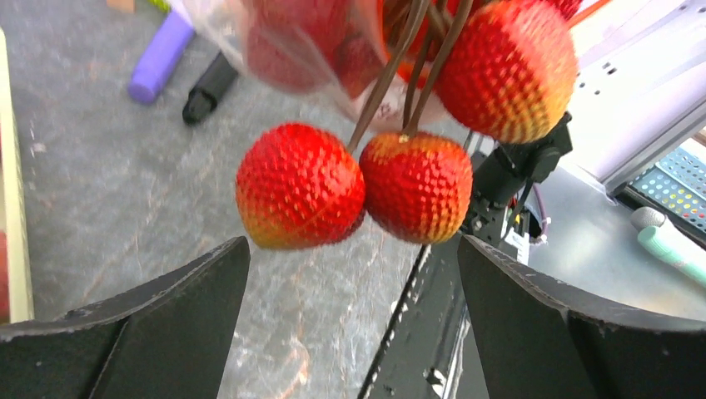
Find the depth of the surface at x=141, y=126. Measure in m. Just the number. 0.355
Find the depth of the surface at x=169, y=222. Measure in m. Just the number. 0.303
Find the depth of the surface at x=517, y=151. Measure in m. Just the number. 0.417
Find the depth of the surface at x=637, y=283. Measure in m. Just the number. 0.539
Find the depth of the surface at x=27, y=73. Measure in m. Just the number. 0.342
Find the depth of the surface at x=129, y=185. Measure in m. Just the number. 0.309
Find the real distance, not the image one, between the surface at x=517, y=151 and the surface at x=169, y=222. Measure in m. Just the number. 0.371
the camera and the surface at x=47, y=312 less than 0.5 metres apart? Yes.
